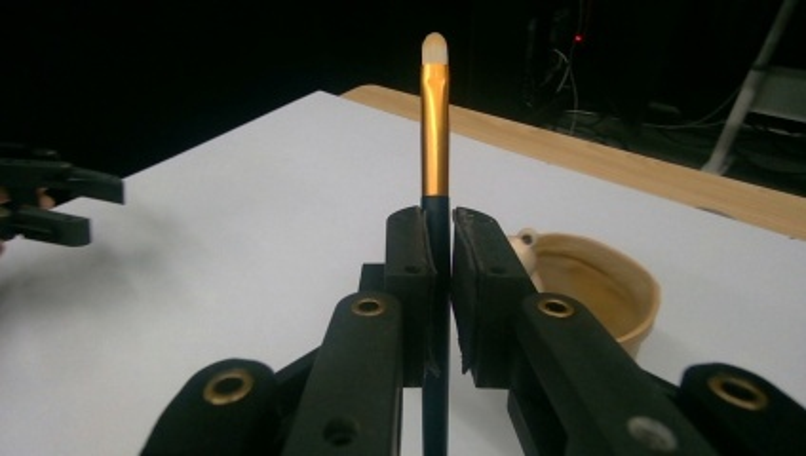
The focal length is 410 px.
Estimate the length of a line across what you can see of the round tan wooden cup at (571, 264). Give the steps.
Physical span ~ 6.9 cm
Endpoints: (524, 230), (652, 322)
Apparent span = sqrt((652 - 524)**2 + (322 - 230)**2) = 158 px
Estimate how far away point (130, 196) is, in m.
0.474
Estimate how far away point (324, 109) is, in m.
0.603
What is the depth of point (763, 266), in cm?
29.5
